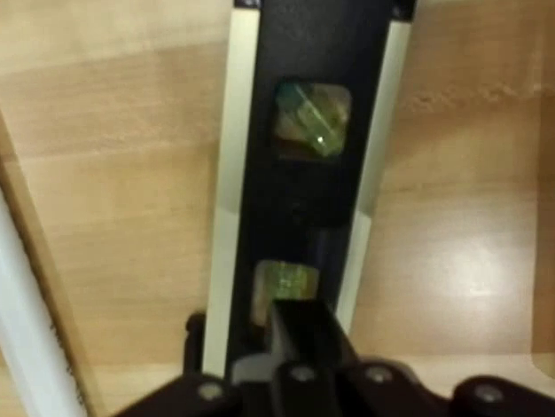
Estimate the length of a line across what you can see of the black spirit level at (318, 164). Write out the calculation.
True size ≈ 4.0 cm
Opposite edges: (219, 154), (382, 171)
Apparent size = √((382 - 219)² + (171 - 154)²) = 164 px
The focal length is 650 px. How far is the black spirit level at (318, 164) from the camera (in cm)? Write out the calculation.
Depth = focal length · true size / apparent size = 650 · 4.0 / 164 = 15.9 cm
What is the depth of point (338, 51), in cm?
14.5
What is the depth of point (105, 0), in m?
0.18
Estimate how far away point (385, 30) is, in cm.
14.2
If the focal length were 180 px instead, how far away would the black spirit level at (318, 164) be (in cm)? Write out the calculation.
Depth = focal length · true size / apparent size = 180 · 4.0 / 164 = 4.4 cm
